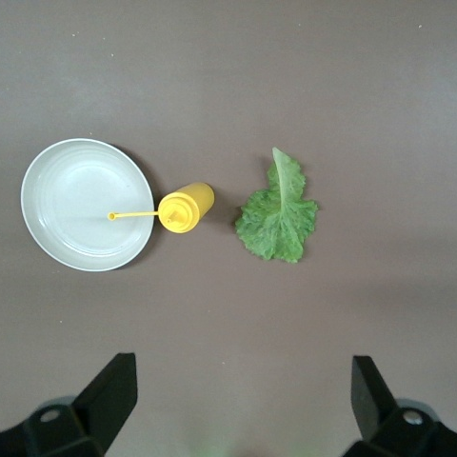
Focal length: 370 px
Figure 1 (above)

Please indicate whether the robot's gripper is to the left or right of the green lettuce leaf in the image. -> left
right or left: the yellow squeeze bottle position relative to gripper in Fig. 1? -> left
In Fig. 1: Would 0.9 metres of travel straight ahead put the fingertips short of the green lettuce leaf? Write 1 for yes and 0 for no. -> 0
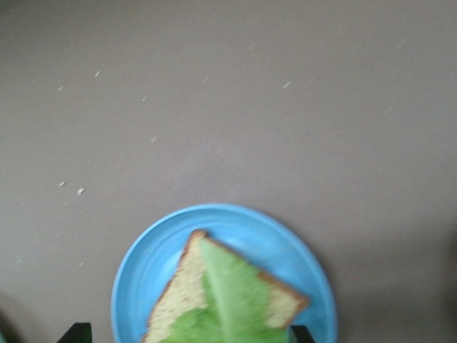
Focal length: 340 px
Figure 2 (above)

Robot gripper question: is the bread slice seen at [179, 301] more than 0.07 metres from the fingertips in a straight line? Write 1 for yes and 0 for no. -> 1
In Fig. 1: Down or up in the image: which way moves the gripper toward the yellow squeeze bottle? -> up
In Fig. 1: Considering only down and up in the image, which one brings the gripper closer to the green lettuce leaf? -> up
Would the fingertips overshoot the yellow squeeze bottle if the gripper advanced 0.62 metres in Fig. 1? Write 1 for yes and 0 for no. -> 1
